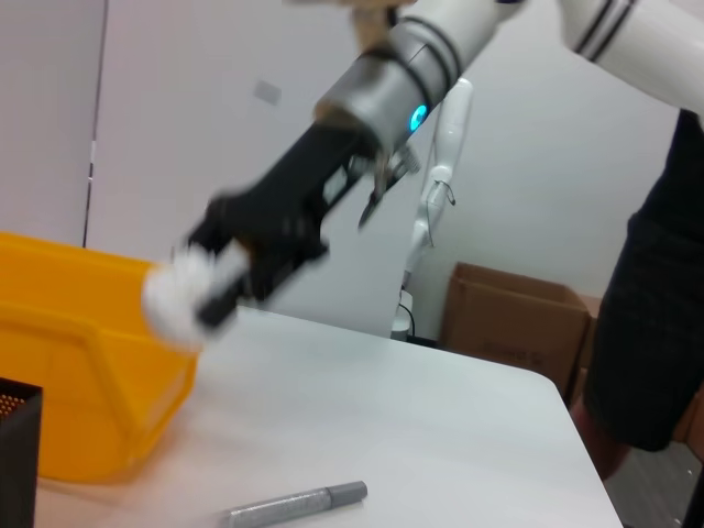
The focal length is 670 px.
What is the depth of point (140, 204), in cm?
81.0
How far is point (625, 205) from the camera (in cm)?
265.9
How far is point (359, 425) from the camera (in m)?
0.59
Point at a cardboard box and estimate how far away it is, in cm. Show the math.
Location: (504, 318)
Edge pixels: (445, 303), (579, 345)
Size in the image = sqrt((579 - 445)**2 + (345 - 303)**2) = 140 px
Physical size ~ 50.7 cm
Distance = focal length * physical size / size in the image = 670 * 50.7 / 140 = 242.6 cm
